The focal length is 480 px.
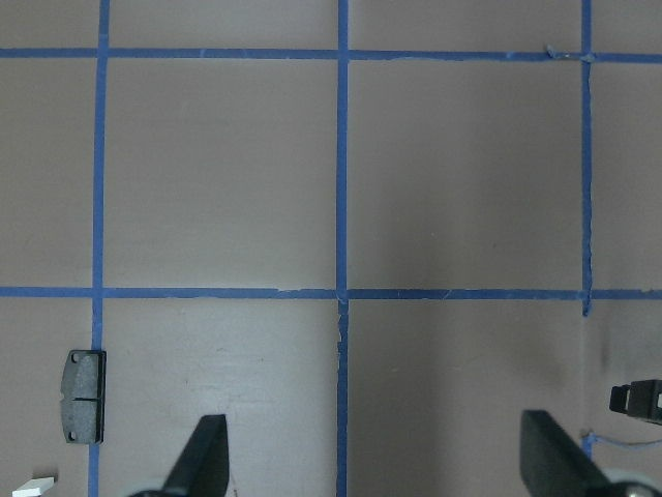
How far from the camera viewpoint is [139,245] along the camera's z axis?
47.3 centimetres

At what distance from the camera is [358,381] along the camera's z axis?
0.471 m

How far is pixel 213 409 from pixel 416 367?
20.3cm

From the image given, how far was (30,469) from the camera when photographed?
1.525 feet

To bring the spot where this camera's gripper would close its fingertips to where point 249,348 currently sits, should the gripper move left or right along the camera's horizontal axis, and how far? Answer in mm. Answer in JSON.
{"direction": "left", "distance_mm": 95}

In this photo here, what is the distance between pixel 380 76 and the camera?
480 mm

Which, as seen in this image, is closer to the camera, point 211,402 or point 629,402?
point 629,402

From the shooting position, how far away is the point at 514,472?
0.471 m

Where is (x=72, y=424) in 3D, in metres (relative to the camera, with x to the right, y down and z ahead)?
(-0.251, 0.167, 0.461)

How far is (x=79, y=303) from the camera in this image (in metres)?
0.470

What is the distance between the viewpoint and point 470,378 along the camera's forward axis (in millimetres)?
473

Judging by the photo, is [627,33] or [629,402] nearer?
[629,402]

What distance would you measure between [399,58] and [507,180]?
0.534 ft

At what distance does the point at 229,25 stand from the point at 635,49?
41.0cm

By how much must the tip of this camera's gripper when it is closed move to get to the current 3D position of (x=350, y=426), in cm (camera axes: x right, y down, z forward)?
(0.4, 11.5, 31.0)

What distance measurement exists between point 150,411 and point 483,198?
38.9 cm

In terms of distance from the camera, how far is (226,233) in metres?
0.474

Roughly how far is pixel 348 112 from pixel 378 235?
0.126 meters

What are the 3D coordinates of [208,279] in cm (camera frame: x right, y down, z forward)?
(-12.3, 2.8, 47.3)

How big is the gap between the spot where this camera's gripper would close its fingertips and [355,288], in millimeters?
314

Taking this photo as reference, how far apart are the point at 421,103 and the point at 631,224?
24.2 centimetres

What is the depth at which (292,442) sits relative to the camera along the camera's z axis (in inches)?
18.46

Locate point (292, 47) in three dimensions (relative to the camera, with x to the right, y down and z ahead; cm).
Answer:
(-4.1, -20.3, 47.9)

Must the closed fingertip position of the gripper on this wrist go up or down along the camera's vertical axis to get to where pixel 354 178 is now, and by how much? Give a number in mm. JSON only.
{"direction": "up", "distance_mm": 129}
